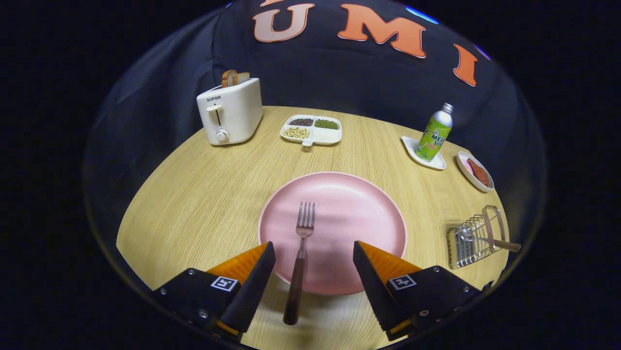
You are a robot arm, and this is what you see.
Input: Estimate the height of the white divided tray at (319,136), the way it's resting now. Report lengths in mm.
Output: 18 mm
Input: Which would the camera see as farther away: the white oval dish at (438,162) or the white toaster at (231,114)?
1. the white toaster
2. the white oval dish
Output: 2
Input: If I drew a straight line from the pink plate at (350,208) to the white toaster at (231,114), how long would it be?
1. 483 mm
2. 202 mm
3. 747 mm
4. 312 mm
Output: 4
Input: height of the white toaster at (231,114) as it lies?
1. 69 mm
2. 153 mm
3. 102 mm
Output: 2
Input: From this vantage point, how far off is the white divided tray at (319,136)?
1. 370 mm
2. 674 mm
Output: 1
